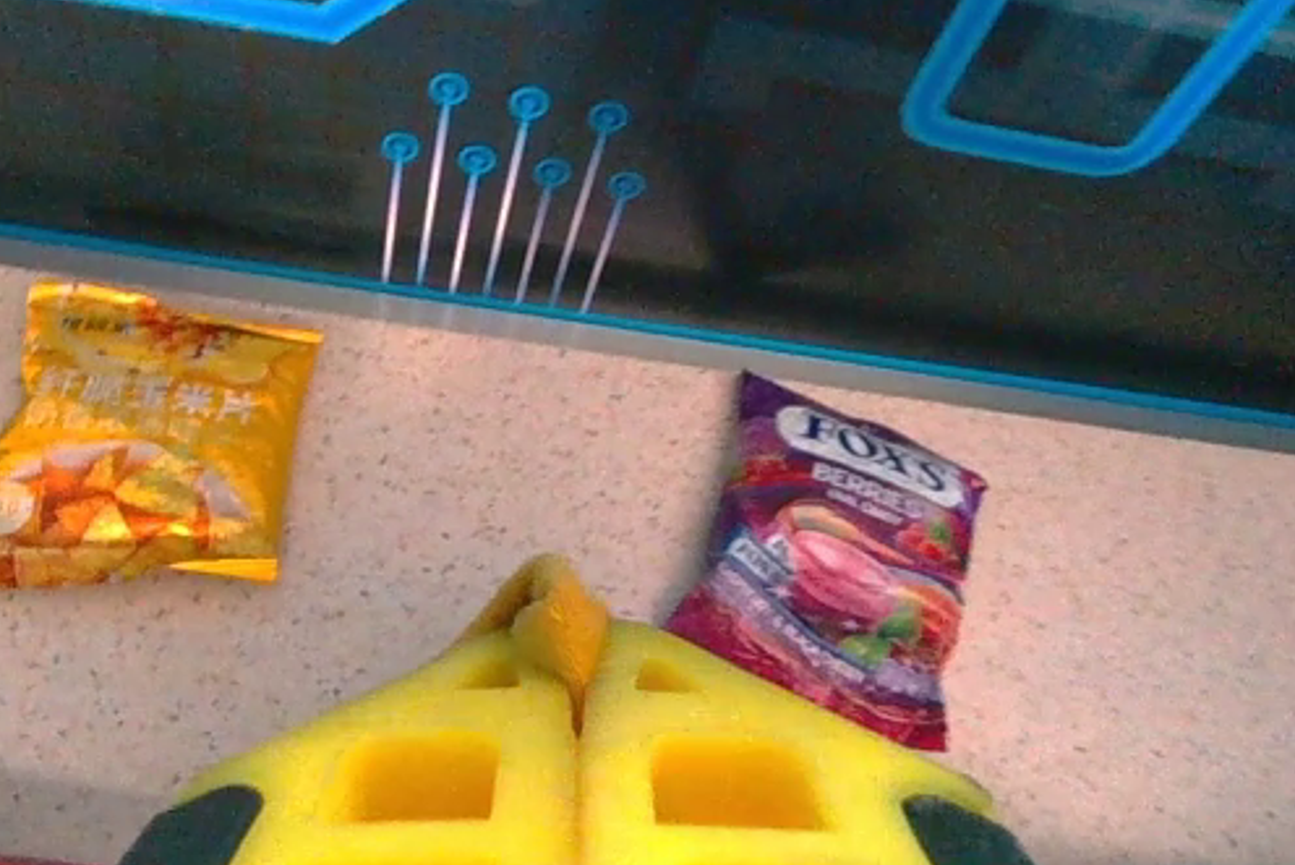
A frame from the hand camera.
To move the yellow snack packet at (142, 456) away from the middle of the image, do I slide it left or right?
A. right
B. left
B
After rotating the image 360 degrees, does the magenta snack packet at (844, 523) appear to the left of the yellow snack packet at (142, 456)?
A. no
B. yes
A
